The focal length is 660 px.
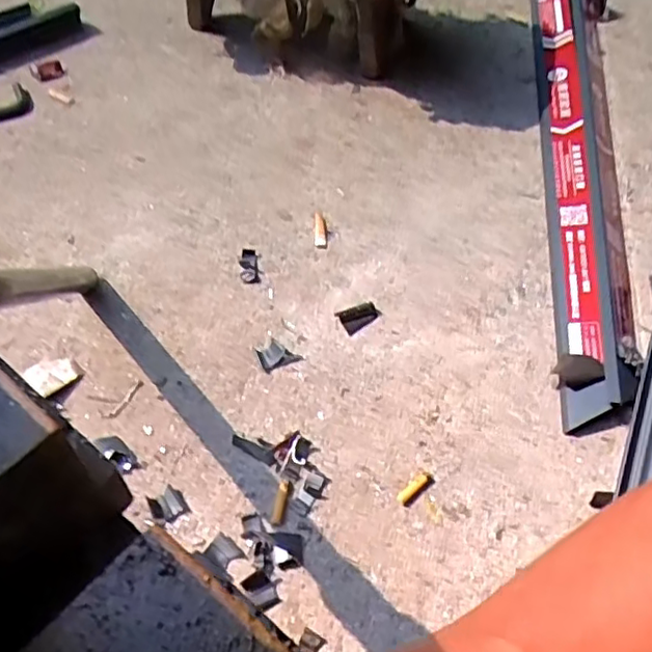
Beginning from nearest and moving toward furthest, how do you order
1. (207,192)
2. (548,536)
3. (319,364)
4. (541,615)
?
(541,615)
(548,536)
(319,364)
(207,192)

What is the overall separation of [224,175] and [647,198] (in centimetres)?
45.6

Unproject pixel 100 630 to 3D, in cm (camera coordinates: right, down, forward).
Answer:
(-4.1, 5.5, 12.0)

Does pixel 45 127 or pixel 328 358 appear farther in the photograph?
pixel 45 127

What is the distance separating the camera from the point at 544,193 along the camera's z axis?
0.712m

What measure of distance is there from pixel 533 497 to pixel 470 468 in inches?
2.09

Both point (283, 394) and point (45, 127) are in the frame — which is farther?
point (45, 127)

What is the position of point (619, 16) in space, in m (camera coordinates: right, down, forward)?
(0.433, -0.458, 0.978)

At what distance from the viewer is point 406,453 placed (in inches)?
21.50

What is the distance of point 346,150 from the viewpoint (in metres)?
0.719

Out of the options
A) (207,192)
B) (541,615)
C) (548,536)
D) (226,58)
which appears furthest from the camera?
(226,58)

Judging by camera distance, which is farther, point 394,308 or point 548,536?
point 394,308

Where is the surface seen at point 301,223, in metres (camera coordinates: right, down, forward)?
(-0.024, -0.102, 0.660)

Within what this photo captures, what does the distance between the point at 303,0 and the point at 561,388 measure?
49.3 centimetres

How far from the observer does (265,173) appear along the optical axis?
2.270 feet

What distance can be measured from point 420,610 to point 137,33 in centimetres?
71.1

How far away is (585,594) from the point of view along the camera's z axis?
27.3 cm

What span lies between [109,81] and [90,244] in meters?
0.235

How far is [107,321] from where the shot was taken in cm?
59.2

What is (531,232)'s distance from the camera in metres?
0.677

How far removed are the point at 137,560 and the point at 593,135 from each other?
75.6 centimetres

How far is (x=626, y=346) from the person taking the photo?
0.587m

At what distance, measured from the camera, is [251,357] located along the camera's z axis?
57.9 cm
